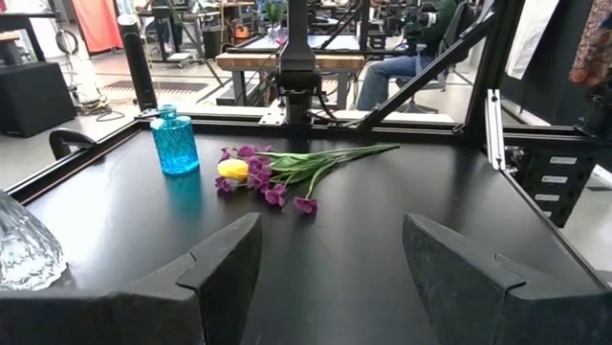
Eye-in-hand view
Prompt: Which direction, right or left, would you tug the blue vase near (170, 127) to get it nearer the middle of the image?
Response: Right.

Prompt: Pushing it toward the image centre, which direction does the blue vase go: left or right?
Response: Right.

